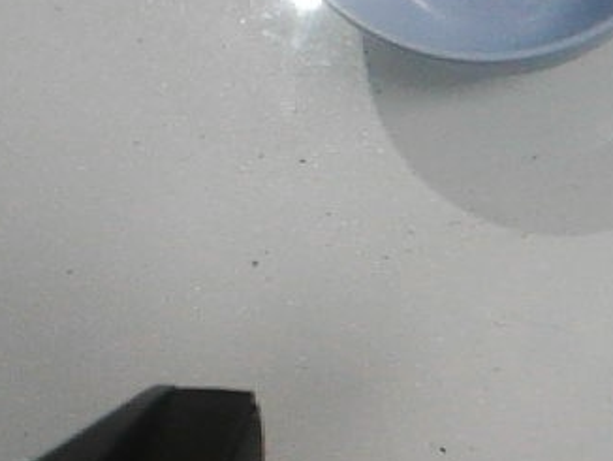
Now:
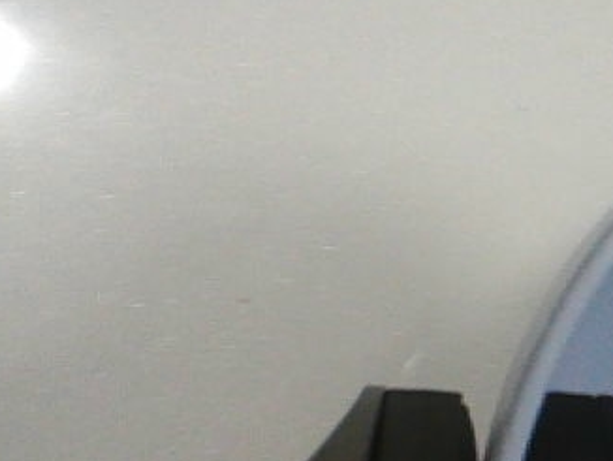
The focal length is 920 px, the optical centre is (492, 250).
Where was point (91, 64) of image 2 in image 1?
out of view
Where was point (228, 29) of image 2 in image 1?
out of view
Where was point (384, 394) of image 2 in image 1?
on the gripper
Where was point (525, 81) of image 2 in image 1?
out of view
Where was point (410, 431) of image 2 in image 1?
on the gripper
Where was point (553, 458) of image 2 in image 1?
on the gripper
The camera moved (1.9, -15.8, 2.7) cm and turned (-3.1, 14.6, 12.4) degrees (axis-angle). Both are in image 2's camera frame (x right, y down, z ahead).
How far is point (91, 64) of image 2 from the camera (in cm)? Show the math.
Match in image 1: out of view, so can't triangulate
Depth by eye ≈ 28.8 cm
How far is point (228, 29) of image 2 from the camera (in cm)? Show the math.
Match in image 1: out of view, so can't triangulate
Depth by eye ≈ 29.7 cm
